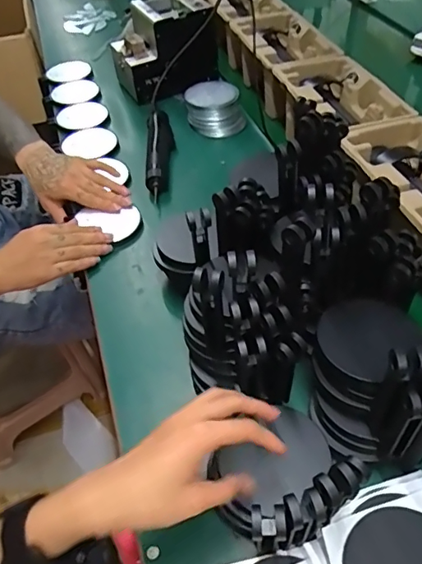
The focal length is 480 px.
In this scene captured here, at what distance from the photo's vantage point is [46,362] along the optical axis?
138.1 centimetres

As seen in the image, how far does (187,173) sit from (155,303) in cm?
27.1

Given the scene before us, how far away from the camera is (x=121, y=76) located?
0.943 metres

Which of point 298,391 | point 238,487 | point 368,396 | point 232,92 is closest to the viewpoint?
point 238,487

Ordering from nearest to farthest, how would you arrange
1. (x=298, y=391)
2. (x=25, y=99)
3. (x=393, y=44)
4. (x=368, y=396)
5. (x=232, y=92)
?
(x=368, y=396), (x=298, y=391), (x=232, y=92), (x=25, y=99), (x=393, y=44)

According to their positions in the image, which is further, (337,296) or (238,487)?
(337,296)

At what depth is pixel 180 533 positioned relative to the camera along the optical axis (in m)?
0.424

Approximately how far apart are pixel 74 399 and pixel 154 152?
0.764 m

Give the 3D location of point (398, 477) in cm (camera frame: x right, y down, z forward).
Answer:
(16.4, 17.1, 41.6)

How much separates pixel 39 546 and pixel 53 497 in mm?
32

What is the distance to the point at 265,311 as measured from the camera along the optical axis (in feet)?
1.317

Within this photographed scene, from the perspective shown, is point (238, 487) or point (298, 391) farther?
point (298, 391)

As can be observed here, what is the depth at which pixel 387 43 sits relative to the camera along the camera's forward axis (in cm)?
136.5

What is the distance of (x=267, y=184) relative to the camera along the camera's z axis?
2.200 feet

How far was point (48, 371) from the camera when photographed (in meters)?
1.383

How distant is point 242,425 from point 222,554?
131 millimetres

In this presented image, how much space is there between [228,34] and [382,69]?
0.672 metres

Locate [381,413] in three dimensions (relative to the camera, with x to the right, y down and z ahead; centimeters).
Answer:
(14.7, 11.4, 41.0)

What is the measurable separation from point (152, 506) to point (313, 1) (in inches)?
66.46

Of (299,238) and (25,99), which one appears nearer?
(299,238)

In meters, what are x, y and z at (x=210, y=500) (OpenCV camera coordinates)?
(0.000, 0.160, 0.351)

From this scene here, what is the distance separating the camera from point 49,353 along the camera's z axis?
1377 mm

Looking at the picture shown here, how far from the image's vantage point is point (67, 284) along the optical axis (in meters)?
0.871
